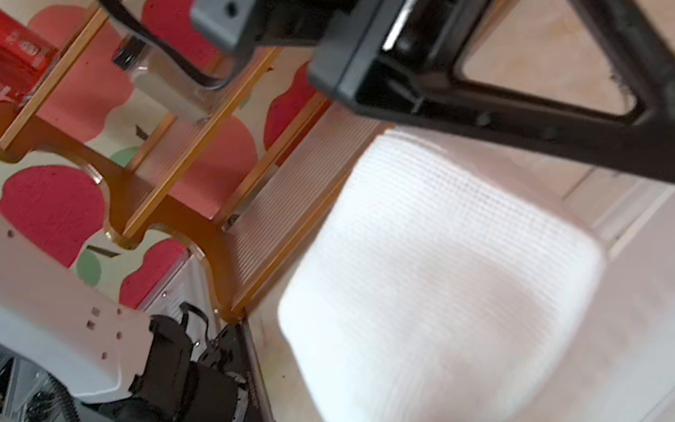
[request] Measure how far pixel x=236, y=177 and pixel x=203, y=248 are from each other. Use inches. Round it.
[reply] Estimated: 5 inches.
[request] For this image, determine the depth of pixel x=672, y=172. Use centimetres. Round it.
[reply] Around 11 centimetres.
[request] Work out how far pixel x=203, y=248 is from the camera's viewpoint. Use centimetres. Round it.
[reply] Somewhere near 70 centimetres.
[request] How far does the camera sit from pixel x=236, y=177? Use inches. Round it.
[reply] Its depth is about 31 inches.
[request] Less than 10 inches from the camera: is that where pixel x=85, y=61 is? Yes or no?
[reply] No
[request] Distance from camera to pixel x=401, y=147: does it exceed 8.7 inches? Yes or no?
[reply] No
